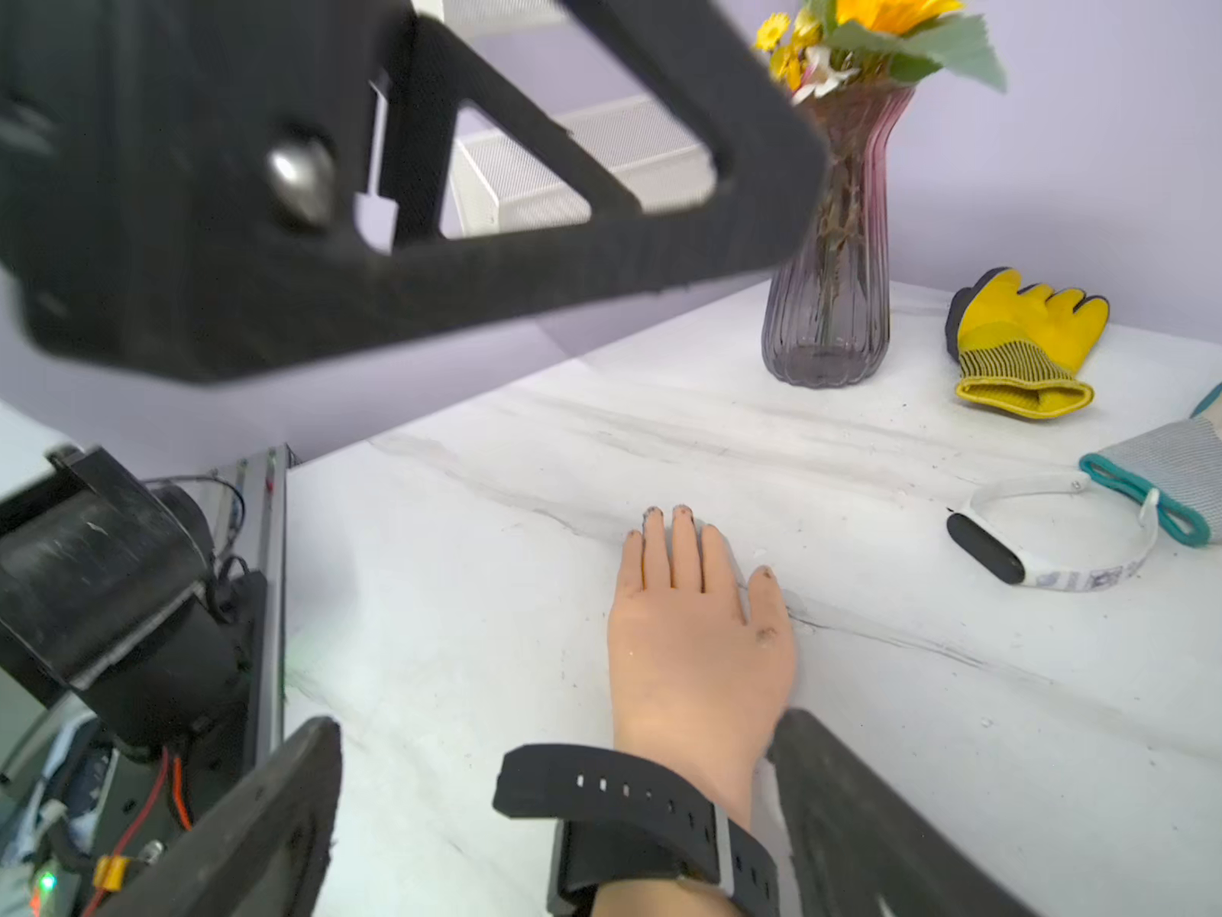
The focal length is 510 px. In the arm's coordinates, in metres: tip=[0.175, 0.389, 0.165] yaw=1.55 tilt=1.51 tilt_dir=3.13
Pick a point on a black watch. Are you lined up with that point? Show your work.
Black watch: at (638, 826)
Spot straight below the gripper: (554, 740)
Offset right in the picture ≈ 0.013 m
Offset up in the picture ≈ 0.016 m (as if seen from straight overhead; perspective puts the point's pixel below the landing spot)
Picture right, in the arm's axes = (cos(yaw), sin(yaw)) = (cos(1.55), sin(1.55)) = (0.021, 1.000)
Picture up, in the arm's axes = (-sin(yaw), cos(yaw)) = (-1.000, 0.021)
Move = offset right × picture right + offset up × picture up = 0.013 × (0.021, 1.000) + 0.016 × (-1.000, 0.021) = (-0.016, 0.013) m
Goal = tip + move = (0.175, 0.389) + (-0.016, 0.013) = (0.159, 0.402) m
Distance to move = √((-0.016)² + 0.013²) = 0.021 m
Lined up (within 0.02 m)? 0.021 ≥ 0.02, so no
